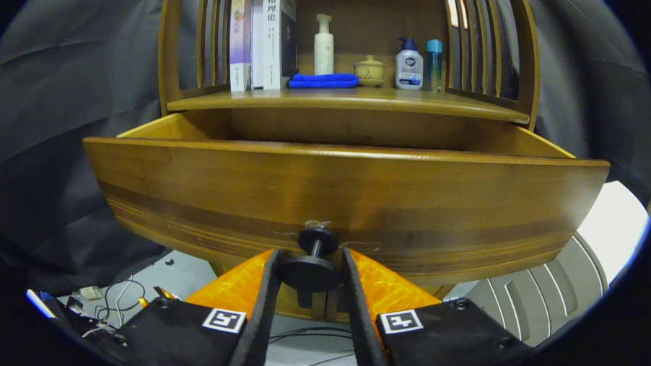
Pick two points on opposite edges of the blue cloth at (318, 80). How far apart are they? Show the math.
Physical size ≈ 13.4 cm
Endpoints: (289, 81), (358, 80)
Size in pixels = √((358 − 289)² + (81 − 80)²) = 69 px
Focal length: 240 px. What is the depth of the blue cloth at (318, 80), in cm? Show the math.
Depth = focal length × physical size ÷ size in pixels = 240 × 13.4 ÷ 69 = 46.6 cm
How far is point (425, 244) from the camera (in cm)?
14.3
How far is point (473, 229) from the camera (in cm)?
13.5
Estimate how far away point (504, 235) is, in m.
0.135
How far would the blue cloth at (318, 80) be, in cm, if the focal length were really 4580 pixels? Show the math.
Depth = focal length × physical size ÷ size in pixels = 4580 × 13.4 ÷ 69 = 889.4 cm
